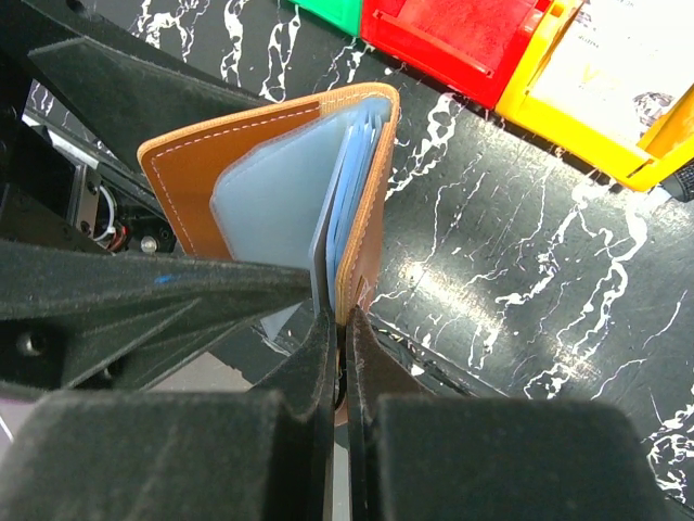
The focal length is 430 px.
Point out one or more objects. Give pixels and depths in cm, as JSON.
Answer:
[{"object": "card holder", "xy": [271, 174], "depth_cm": 13.2}, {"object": "tabletop", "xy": [510, 282], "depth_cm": 35.8}]

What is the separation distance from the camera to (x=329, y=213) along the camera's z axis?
0.392ft

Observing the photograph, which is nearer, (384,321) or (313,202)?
(313,202)

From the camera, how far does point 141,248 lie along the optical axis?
17.94 inches

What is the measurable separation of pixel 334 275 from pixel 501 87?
0.242m

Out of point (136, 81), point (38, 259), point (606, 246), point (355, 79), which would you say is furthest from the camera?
point (355, 79)

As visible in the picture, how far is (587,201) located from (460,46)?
0.520ft

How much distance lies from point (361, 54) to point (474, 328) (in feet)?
0.842

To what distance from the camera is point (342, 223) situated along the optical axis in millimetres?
119

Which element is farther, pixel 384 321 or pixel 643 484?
pixel 384 321

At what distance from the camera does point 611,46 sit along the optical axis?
0.293 m

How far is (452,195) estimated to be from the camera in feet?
1.185

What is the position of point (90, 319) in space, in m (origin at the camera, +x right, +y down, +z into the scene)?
(-0.073, 0.016, 0.119)

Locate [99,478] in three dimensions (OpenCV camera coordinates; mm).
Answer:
(-17, 15, 30)

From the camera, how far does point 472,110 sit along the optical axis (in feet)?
1.135

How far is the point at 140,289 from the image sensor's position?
0.106 m

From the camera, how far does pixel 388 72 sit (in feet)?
1.183
